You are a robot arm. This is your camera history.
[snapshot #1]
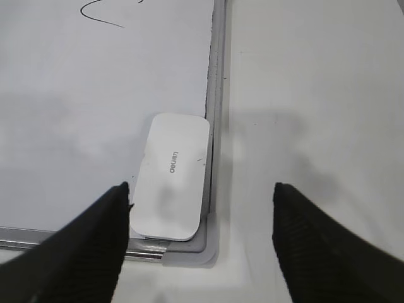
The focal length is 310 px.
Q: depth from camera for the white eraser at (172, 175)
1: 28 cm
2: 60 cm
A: 1: 28 cm
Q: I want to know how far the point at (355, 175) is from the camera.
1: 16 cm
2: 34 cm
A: 2: 34 cm
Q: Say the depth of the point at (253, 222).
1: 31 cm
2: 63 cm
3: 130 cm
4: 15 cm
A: 1: 31 cm
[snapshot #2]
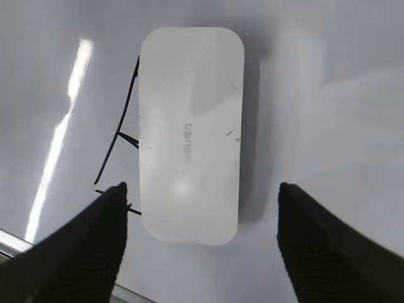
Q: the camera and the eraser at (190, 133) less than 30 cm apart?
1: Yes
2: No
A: 1: Yes
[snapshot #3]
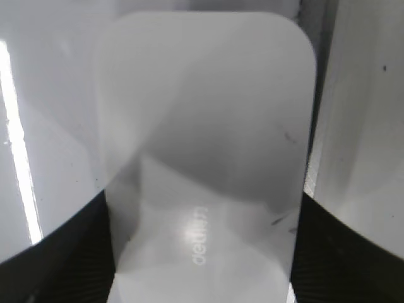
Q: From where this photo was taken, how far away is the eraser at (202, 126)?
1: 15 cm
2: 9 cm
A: 2: 9 cm
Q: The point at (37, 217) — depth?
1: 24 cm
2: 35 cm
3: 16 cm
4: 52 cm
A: 3: 16 cm
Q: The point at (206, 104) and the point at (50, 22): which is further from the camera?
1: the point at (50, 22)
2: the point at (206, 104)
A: 1: the point at (50, 22)
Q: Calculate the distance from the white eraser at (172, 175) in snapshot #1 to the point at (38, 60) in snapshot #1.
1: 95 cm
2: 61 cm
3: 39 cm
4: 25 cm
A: 4: 25 cm
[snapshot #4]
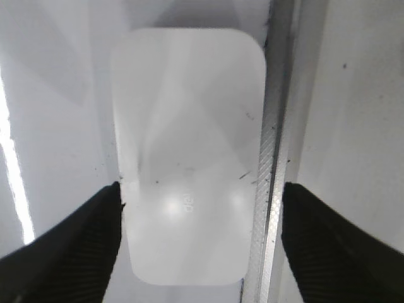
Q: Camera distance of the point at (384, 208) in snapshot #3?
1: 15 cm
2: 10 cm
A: 1: 15 cm
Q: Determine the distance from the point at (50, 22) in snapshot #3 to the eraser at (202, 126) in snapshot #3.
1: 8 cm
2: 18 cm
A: 1: 8 cm
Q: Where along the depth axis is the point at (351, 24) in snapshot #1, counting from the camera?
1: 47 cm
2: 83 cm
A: 1: 47 cm
